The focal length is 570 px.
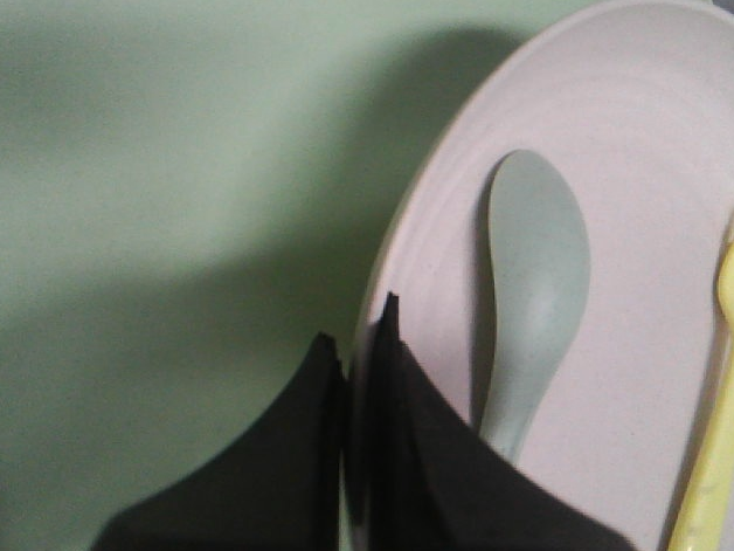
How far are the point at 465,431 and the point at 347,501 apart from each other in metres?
0.040

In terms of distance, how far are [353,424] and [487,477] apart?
46 mm

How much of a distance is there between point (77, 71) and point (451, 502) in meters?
0.137

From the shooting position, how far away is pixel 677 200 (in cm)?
20.5

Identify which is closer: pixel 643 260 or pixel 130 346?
pixel 130 346

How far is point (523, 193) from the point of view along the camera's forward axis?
162 mm

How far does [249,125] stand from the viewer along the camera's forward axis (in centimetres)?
16.6

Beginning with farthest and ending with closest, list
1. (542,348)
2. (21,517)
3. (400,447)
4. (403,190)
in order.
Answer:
(403,190)
(542,348)
(21,517)
(400,447)

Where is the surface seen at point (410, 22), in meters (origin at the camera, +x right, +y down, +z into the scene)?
(0.015, -0.088, 0.197)

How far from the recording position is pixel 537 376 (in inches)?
6.51

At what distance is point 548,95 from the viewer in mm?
166

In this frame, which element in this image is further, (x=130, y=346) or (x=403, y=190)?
(x=403, y=190)

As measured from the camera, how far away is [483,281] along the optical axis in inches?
6.45

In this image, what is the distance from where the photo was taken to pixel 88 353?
142 millimetres

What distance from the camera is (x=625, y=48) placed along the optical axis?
6.57 inches

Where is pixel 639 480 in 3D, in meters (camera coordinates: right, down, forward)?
(0.095, 0.071, 0.205)

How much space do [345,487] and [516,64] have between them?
0.352 feet

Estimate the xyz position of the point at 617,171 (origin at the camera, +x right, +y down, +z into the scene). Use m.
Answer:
(0.083, -0.035, 0.191)

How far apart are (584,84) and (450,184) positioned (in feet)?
0.187

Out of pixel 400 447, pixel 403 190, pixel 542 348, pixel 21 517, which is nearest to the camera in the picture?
pixel 400 447

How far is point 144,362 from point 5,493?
4.0 cm

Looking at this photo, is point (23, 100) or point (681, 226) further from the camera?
point (681, 226)

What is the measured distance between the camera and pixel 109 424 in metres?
0.143
